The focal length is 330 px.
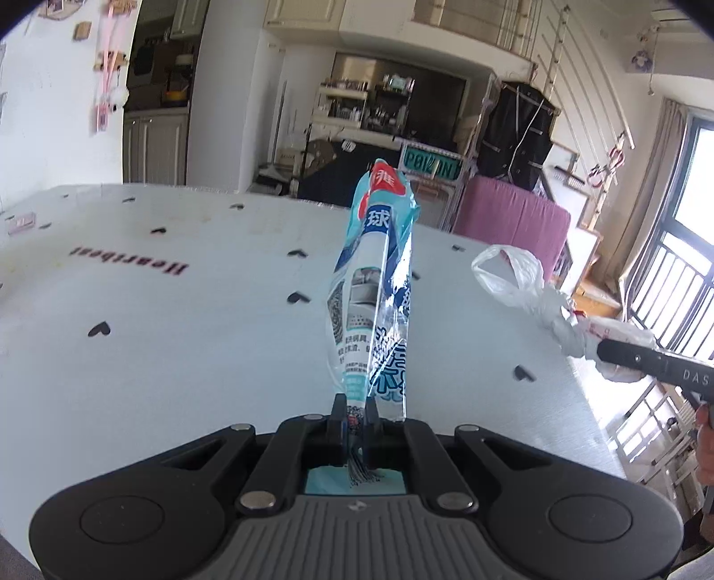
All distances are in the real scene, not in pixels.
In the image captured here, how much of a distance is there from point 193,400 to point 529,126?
220.9 cm

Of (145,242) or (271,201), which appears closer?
(145,242)

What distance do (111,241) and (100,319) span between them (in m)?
0.21

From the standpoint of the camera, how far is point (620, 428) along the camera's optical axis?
1.36m

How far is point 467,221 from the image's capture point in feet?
6.10

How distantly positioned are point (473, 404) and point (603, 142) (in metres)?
2.46

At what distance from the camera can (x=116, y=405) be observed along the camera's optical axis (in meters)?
0.20

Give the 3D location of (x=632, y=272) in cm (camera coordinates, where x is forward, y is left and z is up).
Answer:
(220.9, -246.1, 47.2)

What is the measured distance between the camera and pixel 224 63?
1.52 m

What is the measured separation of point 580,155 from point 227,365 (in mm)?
2444

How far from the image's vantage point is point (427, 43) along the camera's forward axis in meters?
1.40

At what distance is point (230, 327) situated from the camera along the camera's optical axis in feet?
0.99

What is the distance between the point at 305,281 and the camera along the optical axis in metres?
0.39

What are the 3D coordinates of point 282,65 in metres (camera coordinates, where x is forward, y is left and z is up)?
(1.883, 0.559, 1.931)

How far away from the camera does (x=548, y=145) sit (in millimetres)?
1624

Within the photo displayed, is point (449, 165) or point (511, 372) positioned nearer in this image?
point (511, 372)

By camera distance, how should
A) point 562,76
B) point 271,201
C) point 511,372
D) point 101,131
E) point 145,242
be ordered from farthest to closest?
1. point 562,76
2. point 101,131
3. point 271,201
4. point 145,242
5. point 511,372

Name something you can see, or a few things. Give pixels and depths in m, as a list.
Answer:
- white table [178,321]: 0.292 m
